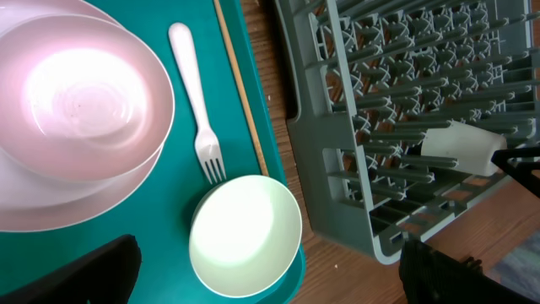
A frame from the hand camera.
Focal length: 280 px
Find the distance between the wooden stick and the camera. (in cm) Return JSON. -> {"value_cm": 29.5}
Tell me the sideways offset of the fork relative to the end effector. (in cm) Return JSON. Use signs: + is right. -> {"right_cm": -6.5}
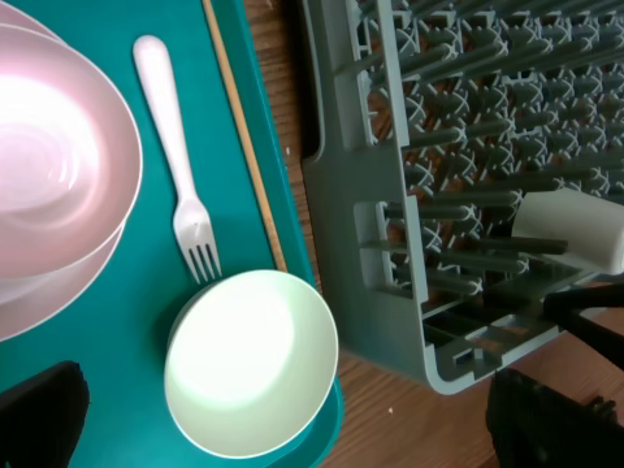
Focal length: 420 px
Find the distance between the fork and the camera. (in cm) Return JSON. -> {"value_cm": 28.2}
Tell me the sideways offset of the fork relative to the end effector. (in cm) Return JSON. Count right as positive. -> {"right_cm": -6.5}
